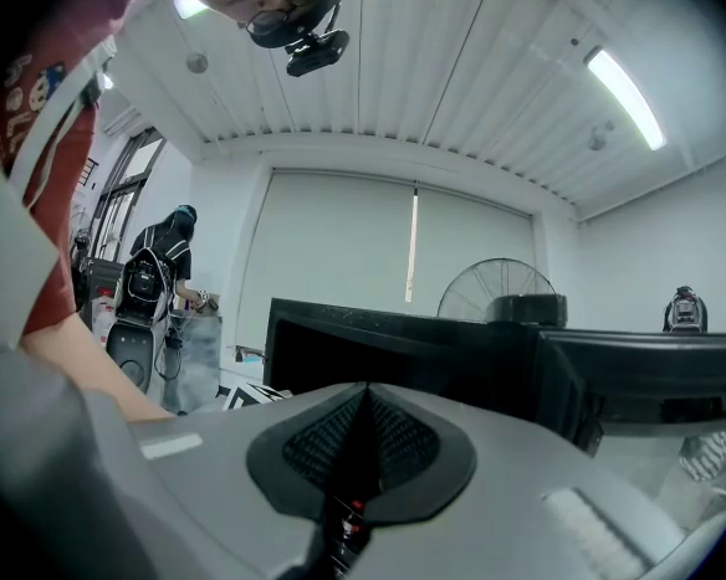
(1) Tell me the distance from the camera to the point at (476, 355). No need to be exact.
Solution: 0.1 metres or so.
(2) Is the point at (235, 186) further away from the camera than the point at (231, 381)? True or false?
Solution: true
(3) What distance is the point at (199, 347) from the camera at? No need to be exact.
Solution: That's 1.2 metres.
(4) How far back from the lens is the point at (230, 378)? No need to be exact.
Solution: That's 1.5 metres.
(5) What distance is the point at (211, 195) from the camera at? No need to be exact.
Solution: Approximately 1.7 metres.
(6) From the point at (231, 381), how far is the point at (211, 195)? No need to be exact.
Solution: Looks like 2.0 metres.
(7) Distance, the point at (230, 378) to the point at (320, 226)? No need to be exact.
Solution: Roughly 1.7 metres in a straight line.
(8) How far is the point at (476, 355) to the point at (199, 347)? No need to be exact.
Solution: I'd say 1.8 metres.
